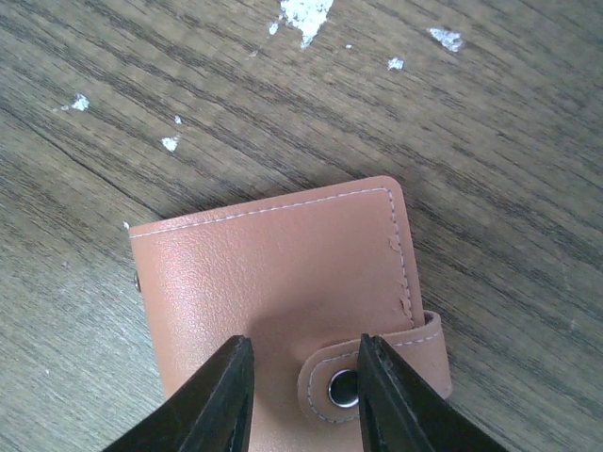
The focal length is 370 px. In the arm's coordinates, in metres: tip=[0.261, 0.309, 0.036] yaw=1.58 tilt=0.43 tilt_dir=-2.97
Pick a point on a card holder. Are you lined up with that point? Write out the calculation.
Card holder: at (302, 272)
Where the gripper would land: (305, 358)
Error right in the picture ≈ -0.001 m
Error up in the picture ≈ 0.022 m
Picture right, in the arm's axes = (cos(yaw), sin(yaw)) = (cos(1.58), sin(1.58)) = (-0.009, 1.000)
Picture up, in the arm's axes = (-sin(yaw), cos(yaw)) = (-1.000, -0.009)
Move = error right × picture right + error up × picture up = -0.001 × (-0.009, 1.000) + 0.022 × (-1.000, -0.009) = (-0.022, -0.001) m
Target = tip + move = (0.261, 0.309) + (-0.022, -0.001) = (0.239, 0.308) m
Distance to move = √((-0.022)² + (-0.001)²) = 0.022 m
Lined up (within 0.02 m)? 0.022 ≥ 0.02, so no
